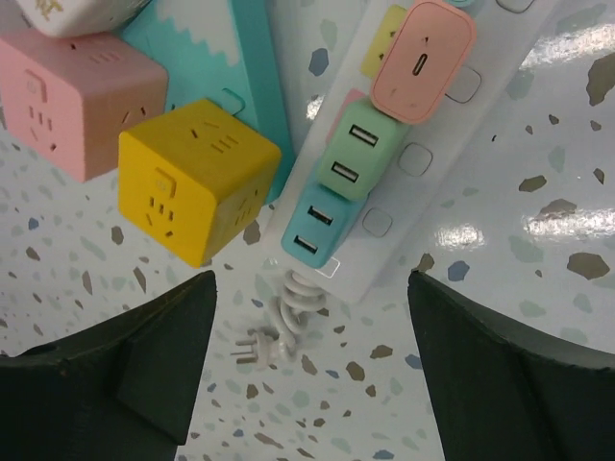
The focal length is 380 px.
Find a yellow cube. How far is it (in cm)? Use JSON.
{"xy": [197, 170], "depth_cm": 17.4}
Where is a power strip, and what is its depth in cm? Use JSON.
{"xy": [509, 24], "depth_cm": 16.5}
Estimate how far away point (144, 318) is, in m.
0.097
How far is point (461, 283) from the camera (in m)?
0.247
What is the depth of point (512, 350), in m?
0.074
